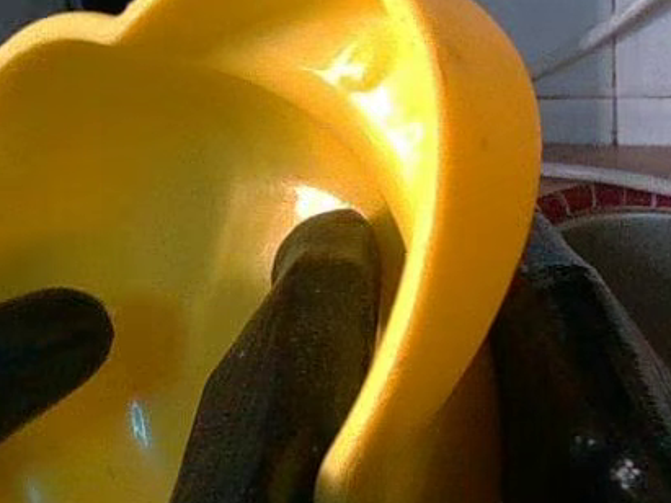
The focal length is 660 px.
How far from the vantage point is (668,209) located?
39.6cm

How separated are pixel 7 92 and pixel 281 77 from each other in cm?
4.9

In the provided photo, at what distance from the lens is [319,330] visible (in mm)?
67

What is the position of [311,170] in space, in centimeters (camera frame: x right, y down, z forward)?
(-0.4, -1.4, 11.4)

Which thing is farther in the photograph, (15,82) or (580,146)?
(580,146)

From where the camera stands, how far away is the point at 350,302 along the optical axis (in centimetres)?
7.2

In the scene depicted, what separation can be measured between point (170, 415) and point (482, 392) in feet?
0.318

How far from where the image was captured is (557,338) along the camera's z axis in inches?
2.49

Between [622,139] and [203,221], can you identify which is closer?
[203,221]

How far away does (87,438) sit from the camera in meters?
0.147

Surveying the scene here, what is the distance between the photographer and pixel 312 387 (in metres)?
0.063

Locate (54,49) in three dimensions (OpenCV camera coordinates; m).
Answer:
(-0.041, -0.029, 0.094)

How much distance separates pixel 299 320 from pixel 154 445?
9.5 centimetres

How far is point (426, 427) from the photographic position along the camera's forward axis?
63 mm

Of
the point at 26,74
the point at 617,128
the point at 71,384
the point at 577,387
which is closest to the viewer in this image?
the point at 577,387

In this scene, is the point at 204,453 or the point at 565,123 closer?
the point at 204,453

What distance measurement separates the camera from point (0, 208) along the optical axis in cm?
12.8

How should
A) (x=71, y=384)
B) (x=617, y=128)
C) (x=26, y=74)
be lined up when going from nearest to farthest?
(x=26, y=74), (x=71, y=384), (x=617, y=128)

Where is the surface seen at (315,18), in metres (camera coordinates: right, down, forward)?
(-0.002, -0.026, 0.072)

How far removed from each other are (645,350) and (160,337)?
10.6 cm

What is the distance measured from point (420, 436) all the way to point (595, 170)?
0.402 meters

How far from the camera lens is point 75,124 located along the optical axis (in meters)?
0.117
